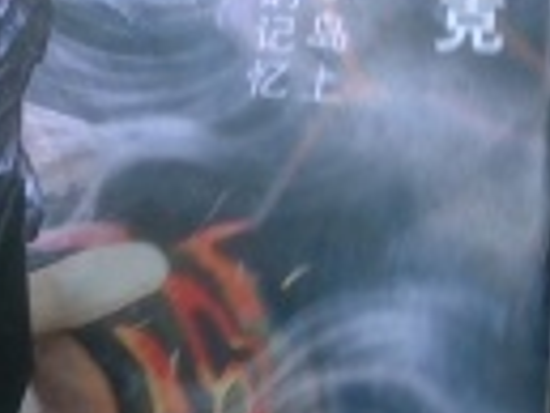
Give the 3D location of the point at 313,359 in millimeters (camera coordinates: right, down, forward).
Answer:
(3, 14, 88)

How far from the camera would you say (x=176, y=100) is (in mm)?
96

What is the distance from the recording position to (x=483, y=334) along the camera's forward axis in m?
0.09

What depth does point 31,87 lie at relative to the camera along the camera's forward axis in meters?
0.10

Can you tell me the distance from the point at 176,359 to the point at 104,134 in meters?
0.03

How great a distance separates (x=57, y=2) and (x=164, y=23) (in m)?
0.01

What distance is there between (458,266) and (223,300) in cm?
2.3

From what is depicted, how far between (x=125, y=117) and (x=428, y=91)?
0.102ft

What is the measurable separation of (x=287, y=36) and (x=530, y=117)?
0.03 metres

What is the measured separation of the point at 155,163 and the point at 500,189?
1.35 inches

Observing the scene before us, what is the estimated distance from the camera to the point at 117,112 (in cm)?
9.7

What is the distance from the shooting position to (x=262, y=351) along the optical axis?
3.50 inches

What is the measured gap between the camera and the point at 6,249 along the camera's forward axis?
0.274 ft

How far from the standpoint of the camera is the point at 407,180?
0.09 m

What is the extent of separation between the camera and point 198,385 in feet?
0.29

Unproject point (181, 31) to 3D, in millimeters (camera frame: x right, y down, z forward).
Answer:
(-10, -19, 98)

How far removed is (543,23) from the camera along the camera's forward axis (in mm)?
94

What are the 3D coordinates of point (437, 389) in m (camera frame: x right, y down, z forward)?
(0.015, 0.017, 0.087)
